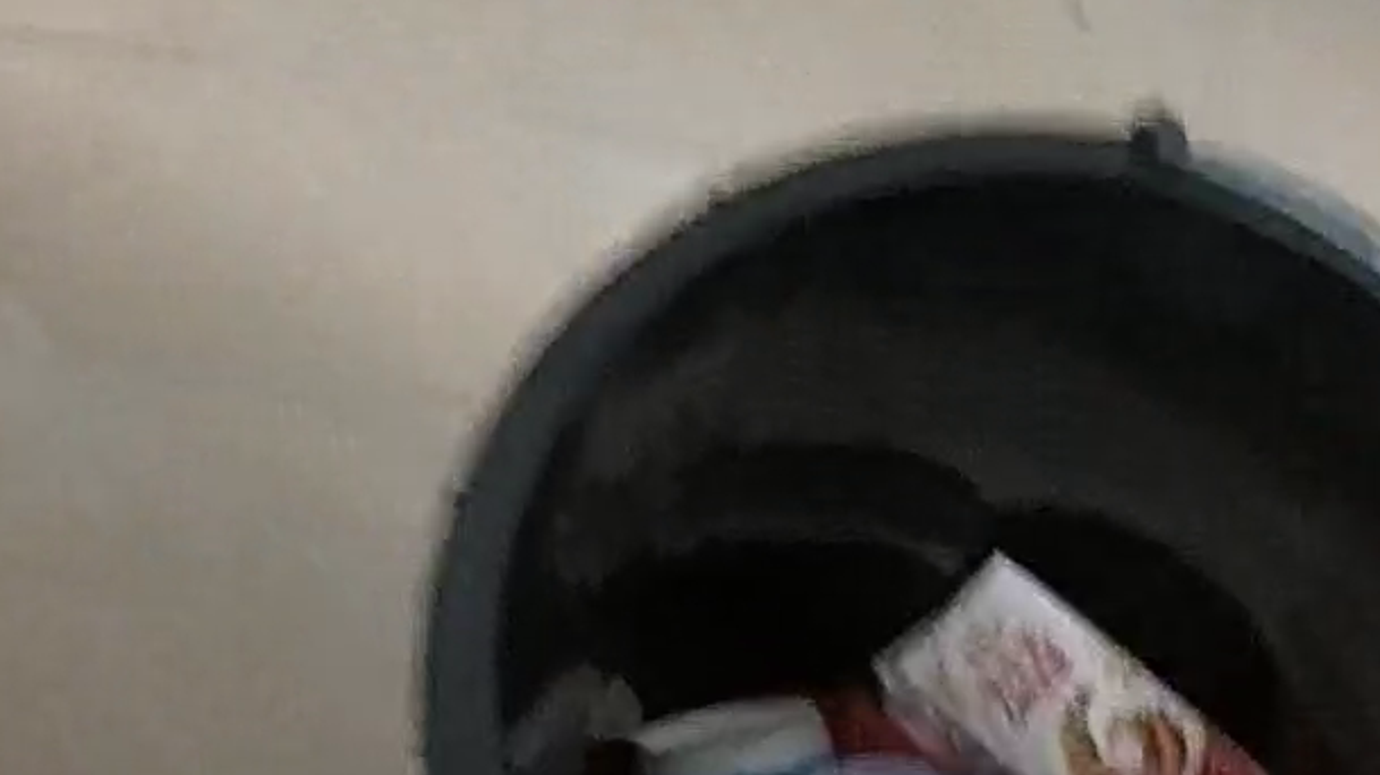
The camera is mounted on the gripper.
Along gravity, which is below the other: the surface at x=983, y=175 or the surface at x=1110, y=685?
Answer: The surface at x=1110, y=685 is lower.
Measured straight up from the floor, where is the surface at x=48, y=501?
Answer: Its height is 0.0 cm.
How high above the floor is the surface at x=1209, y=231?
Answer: Its height is 23.5 cm.
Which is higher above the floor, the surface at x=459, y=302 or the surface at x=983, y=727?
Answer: It's the surface at x=983, y=727.
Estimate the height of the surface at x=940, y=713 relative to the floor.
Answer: It's 8.7 cm up.
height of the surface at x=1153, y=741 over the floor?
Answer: It's 9.0 cm up.
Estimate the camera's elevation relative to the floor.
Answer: It's 47.1 cm up.
